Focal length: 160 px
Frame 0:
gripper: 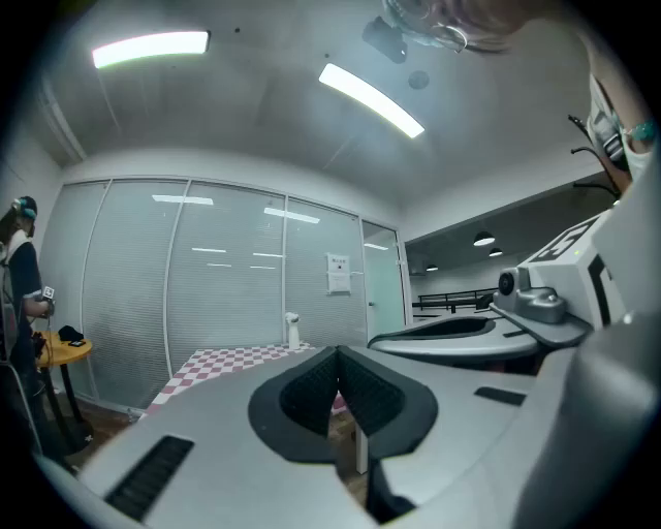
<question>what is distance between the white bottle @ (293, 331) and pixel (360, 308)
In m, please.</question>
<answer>Roughly 1.00 m</answer>
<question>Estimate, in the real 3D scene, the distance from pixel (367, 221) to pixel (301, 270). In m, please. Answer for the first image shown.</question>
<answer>Roughly 1.34 m</answer>
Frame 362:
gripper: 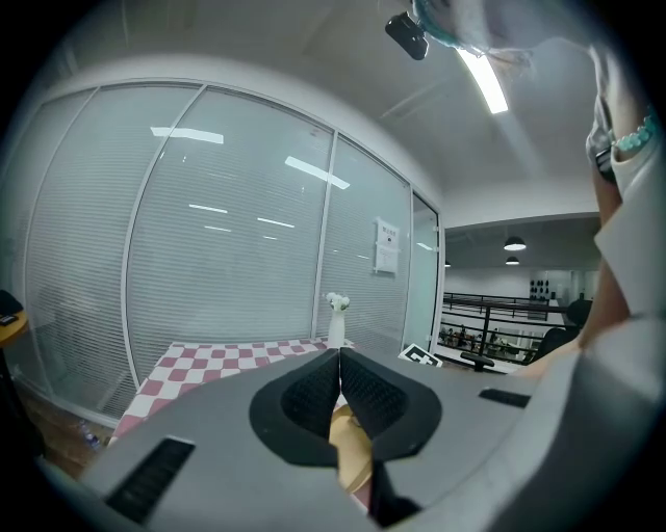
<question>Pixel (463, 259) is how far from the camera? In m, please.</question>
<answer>Roughly 5.15 m</answer>
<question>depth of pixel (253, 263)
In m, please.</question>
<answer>Roughly 0.79 m</answer>
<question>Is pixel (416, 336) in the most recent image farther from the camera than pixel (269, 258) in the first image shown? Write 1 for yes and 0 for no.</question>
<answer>1</answer>
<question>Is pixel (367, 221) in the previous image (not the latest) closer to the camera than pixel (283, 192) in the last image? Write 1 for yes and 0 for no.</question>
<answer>0</answer>
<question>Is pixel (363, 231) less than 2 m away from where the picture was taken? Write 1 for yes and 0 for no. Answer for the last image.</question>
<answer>1</answer>
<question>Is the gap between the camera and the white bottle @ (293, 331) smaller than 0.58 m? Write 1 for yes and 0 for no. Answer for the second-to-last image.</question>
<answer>0</answer>
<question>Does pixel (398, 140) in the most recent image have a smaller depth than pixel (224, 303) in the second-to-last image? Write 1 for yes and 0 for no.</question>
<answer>0</answer>
